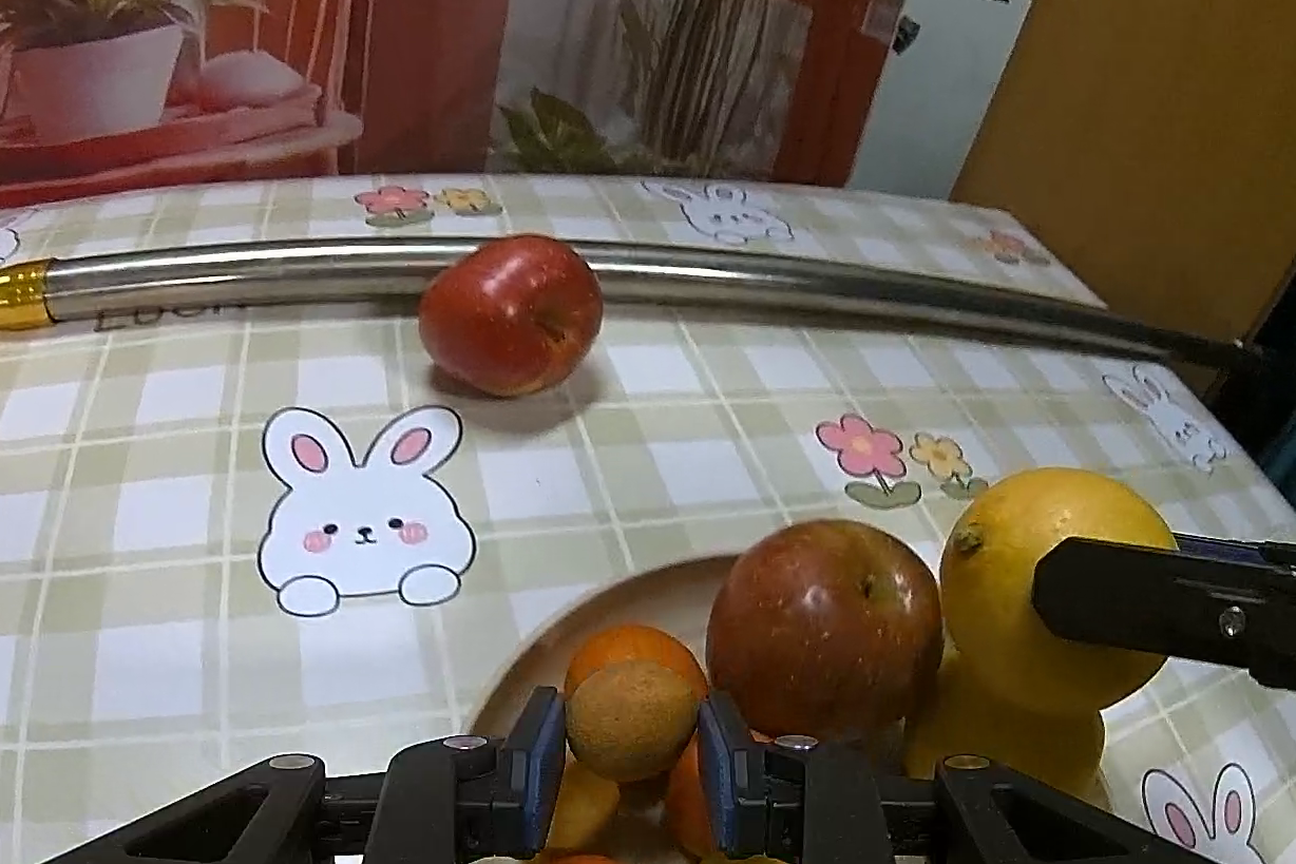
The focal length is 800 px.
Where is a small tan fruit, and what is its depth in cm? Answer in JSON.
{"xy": [632, 709], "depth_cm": 14.4}
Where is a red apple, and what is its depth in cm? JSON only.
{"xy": [510, 319], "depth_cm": 25.8}
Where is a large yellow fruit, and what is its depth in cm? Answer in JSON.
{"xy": [1031, 737], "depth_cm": 15.3}
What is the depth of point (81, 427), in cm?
23.8
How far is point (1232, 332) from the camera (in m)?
0.509
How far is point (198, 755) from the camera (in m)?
0.176
